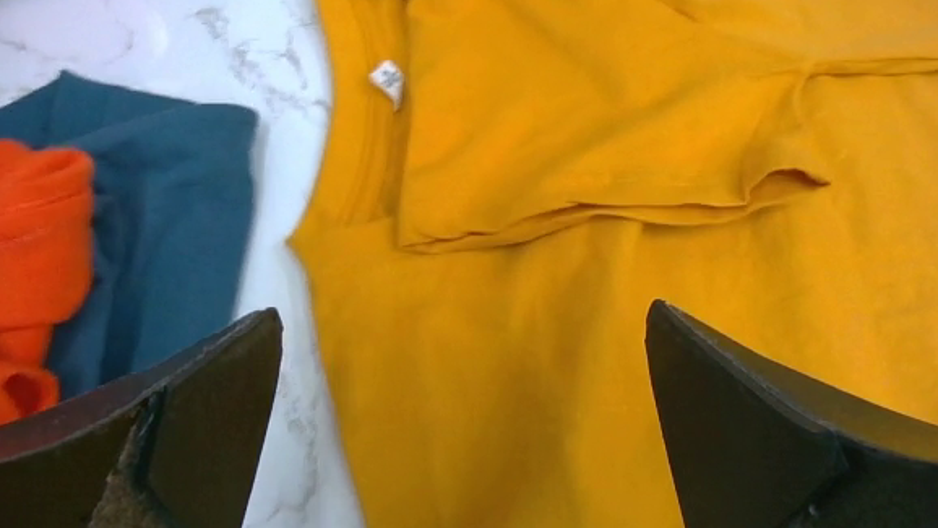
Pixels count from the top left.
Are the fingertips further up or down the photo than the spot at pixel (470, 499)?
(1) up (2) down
1
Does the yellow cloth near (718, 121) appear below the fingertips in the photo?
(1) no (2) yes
1
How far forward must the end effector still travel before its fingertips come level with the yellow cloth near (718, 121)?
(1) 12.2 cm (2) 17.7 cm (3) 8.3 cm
1
